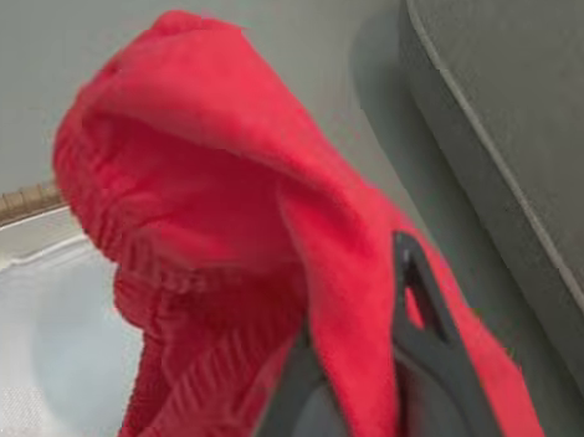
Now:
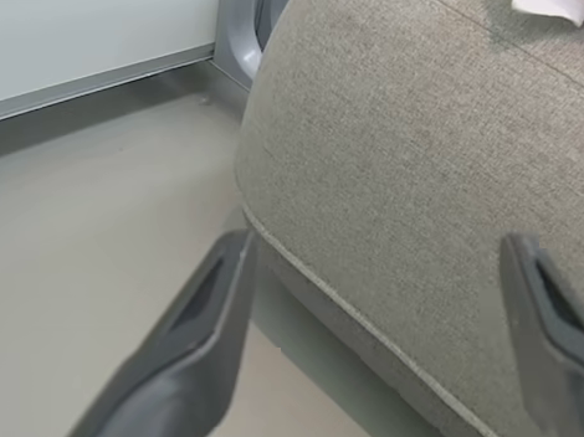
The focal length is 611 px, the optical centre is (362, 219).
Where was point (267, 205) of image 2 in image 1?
[438, 7]
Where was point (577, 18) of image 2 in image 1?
out of view
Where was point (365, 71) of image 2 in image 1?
out of view
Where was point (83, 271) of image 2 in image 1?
[228, 19]
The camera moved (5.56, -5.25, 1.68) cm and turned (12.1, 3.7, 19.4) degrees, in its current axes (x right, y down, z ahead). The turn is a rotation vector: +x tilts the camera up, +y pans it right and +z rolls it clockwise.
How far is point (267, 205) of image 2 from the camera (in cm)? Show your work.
In image 1: (438, 7)
Lens distortion: small
Without the rotation = (438, 7) rotated by (-12.1, -3.7, -19.4) degrees = (346, 136)
Parallax in x = 346 - 267 = 79 px
Pixels from centre = 346 - 362 = -16 px
Depth = (focal length × move right - pixels from centre × move ahead) / parallax = (611 × 5.56 - (-16) × 1.68) / 79 = (3397.16 - (-26.88)) / 79 = 3424.04 / 79 = 43.3 cm
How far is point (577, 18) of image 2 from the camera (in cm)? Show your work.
In image 1: out of view, so can't triangulate
Estimated depth ≈ 31.6 cm
